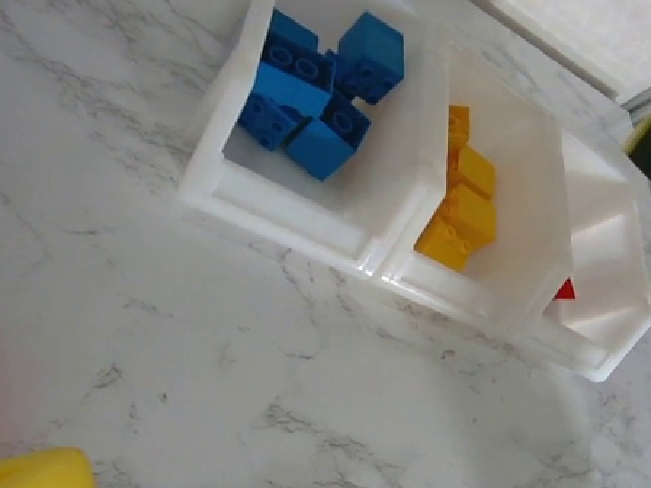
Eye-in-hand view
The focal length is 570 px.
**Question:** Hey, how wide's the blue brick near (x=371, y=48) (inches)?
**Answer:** 2.1 in wide.

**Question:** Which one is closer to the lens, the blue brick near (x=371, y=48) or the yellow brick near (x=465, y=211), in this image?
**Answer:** The blue brick sits closer.

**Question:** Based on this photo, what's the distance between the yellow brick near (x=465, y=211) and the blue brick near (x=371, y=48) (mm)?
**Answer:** Looks like 127 mm.

